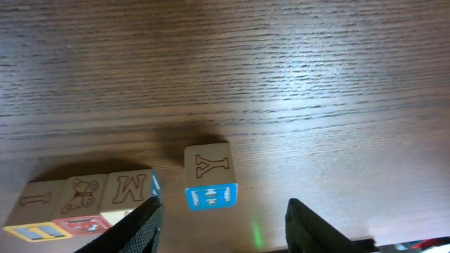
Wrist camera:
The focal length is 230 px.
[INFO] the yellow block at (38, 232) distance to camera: 15 centimetres
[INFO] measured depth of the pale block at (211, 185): 12 centimetres
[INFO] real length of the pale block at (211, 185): 4 centimetres
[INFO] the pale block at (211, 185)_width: 3 centimetres
